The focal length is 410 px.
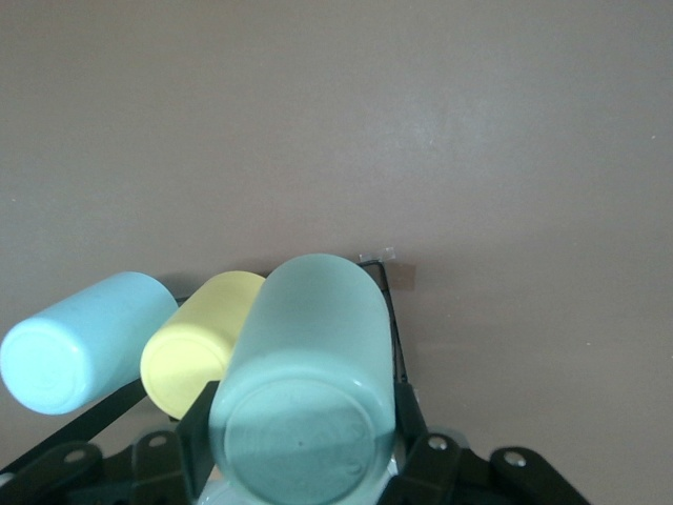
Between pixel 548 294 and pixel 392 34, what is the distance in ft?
0.831

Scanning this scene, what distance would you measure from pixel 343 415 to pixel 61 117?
39.9 cm

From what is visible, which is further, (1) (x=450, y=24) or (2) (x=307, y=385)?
(1) (x=450, y=24)

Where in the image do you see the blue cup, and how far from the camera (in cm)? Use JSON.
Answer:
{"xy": [78, 338], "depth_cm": 22.4}

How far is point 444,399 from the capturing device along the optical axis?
367 millimetres

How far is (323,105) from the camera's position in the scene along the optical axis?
0.344 m

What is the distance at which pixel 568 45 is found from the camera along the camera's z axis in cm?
31.9

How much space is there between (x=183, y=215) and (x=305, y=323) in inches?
10.71

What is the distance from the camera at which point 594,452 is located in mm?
359

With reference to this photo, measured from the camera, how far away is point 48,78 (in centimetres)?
36.6

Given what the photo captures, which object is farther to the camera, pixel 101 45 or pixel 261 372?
pixel 101 45

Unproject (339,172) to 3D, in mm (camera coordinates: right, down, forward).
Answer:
(0, -71, 350)

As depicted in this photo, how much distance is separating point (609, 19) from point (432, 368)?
1.036ft

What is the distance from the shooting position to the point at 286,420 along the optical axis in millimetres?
117

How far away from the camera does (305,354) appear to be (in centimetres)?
12.0

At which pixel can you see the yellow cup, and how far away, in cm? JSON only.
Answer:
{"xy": [200, 342], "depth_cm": 21.3}

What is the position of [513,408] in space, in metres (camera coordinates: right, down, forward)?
(0.156, 0.138, 0.361)

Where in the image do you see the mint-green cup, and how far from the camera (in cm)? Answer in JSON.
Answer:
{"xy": [304, 388], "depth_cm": 11.6}

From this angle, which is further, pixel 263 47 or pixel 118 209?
pixel 118 209

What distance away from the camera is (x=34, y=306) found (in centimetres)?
39.8
